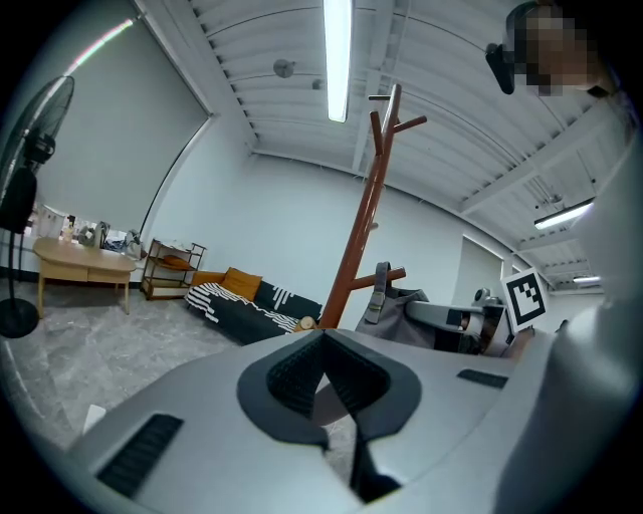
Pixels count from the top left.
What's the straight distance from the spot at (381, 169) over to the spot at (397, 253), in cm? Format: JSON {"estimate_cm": 196.8}
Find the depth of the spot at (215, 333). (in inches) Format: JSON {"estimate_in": 52.7}
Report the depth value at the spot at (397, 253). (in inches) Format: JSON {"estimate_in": 79.1}
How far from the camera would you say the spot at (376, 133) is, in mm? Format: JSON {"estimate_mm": 243}
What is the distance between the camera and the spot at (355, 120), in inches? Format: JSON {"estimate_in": 56.9}
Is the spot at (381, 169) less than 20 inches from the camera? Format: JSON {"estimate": true}
